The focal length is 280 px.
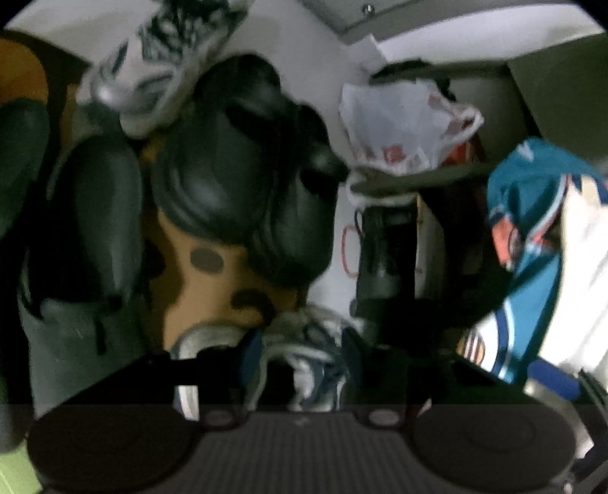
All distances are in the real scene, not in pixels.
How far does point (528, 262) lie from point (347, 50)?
663mm

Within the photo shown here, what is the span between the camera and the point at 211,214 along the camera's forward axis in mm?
235

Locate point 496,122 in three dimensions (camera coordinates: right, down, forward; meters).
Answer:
(0.553, -0.406, 0.574)

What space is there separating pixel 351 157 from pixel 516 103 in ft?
1.70

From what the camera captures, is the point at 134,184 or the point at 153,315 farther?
the point at 153,315

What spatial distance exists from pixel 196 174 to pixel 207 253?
0.333 ft

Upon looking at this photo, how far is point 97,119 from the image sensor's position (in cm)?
17.4

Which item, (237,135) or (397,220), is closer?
(237,135)

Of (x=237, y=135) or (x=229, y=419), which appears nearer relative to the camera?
(x=229, y=419)

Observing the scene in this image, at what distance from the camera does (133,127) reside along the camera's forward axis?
195 mm

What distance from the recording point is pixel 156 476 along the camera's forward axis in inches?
1.52

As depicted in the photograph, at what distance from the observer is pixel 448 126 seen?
39.4 centimetres

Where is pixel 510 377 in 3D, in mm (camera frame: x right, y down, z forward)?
(196, 105, 193)

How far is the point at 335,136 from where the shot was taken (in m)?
0.49

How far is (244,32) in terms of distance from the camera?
33.5 centimetres

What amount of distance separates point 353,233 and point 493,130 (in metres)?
0.58

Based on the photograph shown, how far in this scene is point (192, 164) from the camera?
0.22 m
